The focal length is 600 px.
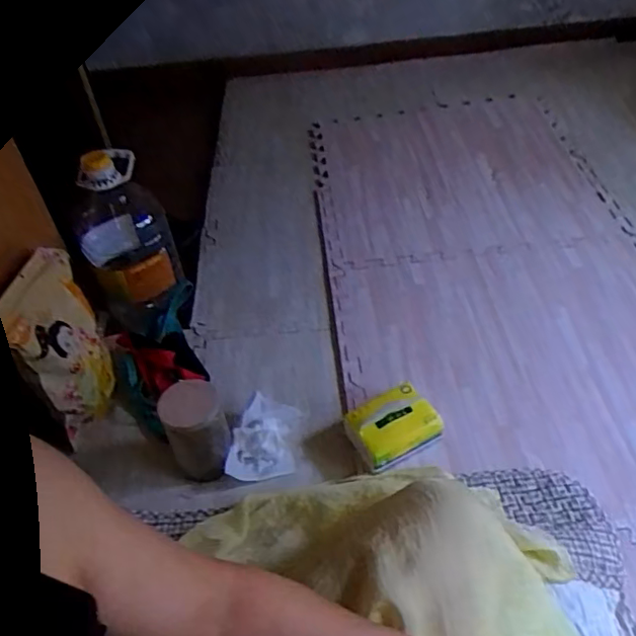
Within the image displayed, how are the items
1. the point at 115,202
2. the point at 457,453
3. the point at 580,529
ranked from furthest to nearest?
the point at 115,202 → the point at 457,453 → the point at 580,529

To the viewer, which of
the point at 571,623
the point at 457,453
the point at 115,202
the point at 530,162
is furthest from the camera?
the point at 530,162

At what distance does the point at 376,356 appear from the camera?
1014 mm

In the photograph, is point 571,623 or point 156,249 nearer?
point 571,623

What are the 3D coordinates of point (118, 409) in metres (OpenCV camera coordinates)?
(-0.326, 0.150, 0.988)

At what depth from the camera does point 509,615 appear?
1.915 ft

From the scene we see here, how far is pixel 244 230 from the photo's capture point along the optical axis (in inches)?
54.30

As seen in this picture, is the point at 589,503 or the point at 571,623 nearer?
the point at 571,623

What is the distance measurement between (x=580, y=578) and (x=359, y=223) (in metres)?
0.81

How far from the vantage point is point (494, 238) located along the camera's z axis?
1.22 meters

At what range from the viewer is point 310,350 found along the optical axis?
106.6cm

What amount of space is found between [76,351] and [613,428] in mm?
818

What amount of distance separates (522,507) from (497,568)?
0.865ft

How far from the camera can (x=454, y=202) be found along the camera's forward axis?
125.7 centimetres

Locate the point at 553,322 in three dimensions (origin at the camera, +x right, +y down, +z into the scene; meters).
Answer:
(0.418, 0.008, 1.070)

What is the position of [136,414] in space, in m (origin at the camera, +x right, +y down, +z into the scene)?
(-0.297, 0.158, 0.985)

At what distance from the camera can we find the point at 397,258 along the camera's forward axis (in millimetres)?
1189

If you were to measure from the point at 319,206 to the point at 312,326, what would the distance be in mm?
397

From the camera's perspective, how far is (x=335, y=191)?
142.7 centimetres

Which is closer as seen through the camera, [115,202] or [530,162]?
[115,202]

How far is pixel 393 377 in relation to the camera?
98.1cm

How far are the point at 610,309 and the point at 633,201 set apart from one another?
1.146 ft

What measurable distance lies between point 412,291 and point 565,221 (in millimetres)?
374
